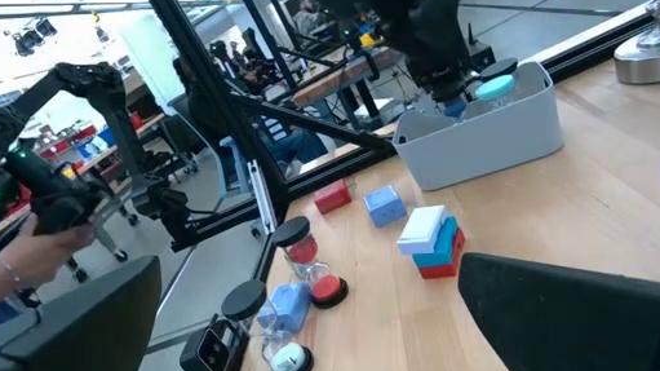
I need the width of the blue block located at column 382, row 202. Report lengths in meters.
0.044 meters
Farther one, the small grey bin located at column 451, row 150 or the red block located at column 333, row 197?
The red block
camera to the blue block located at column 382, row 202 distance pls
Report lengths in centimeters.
56.9 centimeters
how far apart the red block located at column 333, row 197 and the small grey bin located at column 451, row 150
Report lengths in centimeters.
21.2 centimeters
